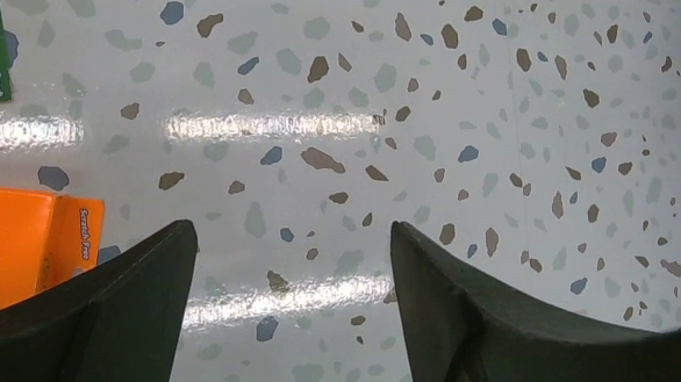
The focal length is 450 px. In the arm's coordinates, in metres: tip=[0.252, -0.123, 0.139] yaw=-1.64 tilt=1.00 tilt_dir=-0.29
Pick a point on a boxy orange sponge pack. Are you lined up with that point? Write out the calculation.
Boxy orange sponge pack: pixel (8, 250)
Where the gripper would land if lowered straight down: (229, 220)
Error right in the picture ≈ -0.100 m
Error up in the picture ≈ -0.012 m
Picture right, in the arm's axes = (cos(yaw), sin(yaw)) = (cos(-1.64), sin(-1.64)) = (-0.069, -0.998)
Picture up, in the arm's axes = (-sin(yaw), cos(yaw)) = (0.998, -0.069)
Move = error right · picture right + error up · picture up = -0.100 · (-0.069, -0.998) + (-0.012) · (0.998, -0.069) = (-0.005, 0.101) m
Target = tip + move = (0.252, -0.123) + (-0.005, 0.101) = (0.247, -0.022) m
Distance to move = √((-0.005)² + 0.101²) = 0.101 m
Lined up (within 0.02 m)? 0.101 ≥ 0.02, so no
